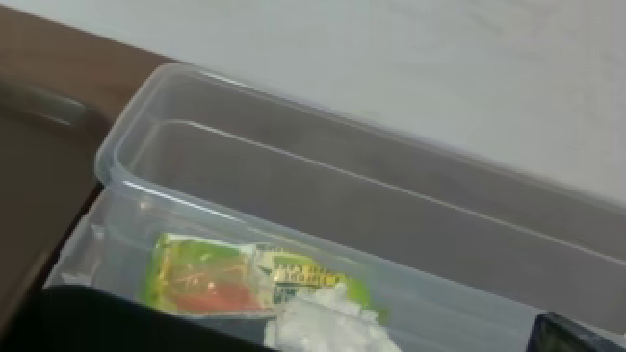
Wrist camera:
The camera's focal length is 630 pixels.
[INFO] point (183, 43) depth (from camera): 600 mm.
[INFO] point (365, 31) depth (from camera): 595 mm.
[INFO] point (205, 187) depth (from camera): 376 mm.
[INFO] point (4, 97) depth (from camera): 430 mm.
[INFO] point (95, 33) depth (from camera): 592 mm.
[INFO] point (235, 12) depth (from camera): 584 mm.
